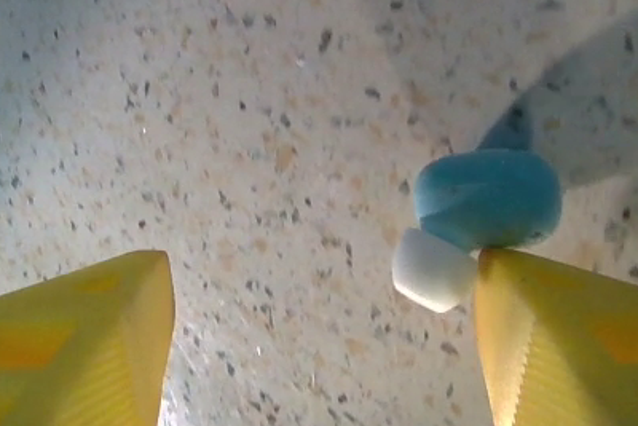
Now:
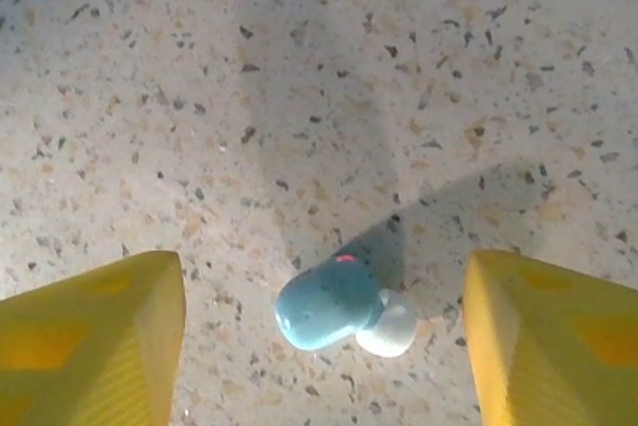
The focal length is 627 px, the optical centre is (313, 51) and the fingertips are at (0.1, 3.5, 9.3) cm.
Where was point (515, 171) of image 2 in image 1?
out of view
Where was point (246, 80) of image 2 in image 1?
out of view
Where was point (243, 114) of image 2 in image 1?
[315, 17]
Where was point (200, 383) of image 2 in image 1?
[320, 343]
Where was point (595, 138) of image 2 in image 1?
out of view
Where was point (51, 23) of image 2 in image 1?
out of view
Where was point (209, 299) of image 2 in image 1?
[315, 243]
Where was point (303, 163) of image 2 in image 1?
[392, 62]
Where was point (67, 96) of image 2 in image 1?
[144, 37]
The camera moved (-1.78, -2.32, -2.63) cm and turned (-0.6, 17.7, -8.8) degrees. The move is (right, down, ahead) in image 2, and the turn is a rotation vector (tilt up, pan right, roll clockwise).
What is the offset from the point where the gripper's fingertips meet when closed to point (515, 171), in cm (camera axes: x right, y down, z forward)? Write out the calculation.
Match in image 1: out of view, so can't triangulate
Depth by eye ≈ 12.2 cm
Right of the camera = (x − centre x) × depth ÷ focal length = (515 − 313) × 12.2 ÷ 627 = 3.9 cm
Down from the camera = (y − centre y) × depth ÷ focal length = (171 − 51) × 12.2 ÷ 627 = 2.3 cm
Offset = (right, down, depth) − fingertips = (3.9, 2.3, 12.2) − (0.1, 3.5, 9.3) = (3.8, -1.2, 2.9) cm
Between the fingers? no
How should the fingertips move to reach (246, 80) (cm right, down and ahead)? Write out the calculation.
Match in image 1: out of view, so can't triangulate
Depth by eye ≈ 13.3 cm
Right of the camera = (x − centre x) × depth ÷ focal length = (246 − 313) × 13.3 ÷ 627 = -1.4 cm
Down from the camera = (y − centre y) × depth ÷ focal length = (80 − 51) × 13.3 ÷ 627 = 0.6 cm
Offset = (right, down, depth) − fingertips = (-1.4, 0.6, 13.3) − (0.1, 3.5, 9.3) = (-1.5, -2.9, 4.0) cm
Between the fingers? no
